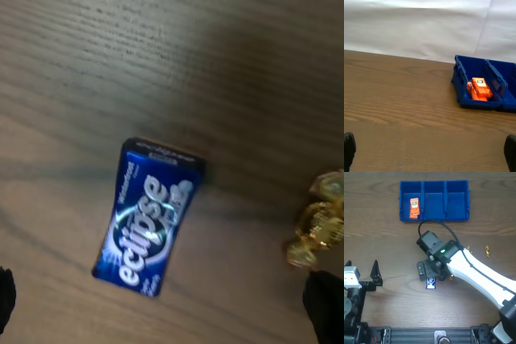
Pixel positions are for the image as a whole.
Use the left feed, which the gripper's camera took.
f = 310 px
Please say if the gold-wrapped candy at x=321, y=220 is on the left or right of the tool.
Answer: Right.
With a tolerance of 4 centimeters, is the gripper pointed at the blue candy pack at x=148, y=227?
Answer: Yes.
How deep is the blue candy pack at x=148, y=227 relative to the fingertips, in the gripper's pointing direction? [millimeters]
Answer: 47 millimeters.
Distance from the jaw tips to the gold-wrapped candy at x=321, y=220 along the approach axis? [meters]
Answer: 0.049 meters.
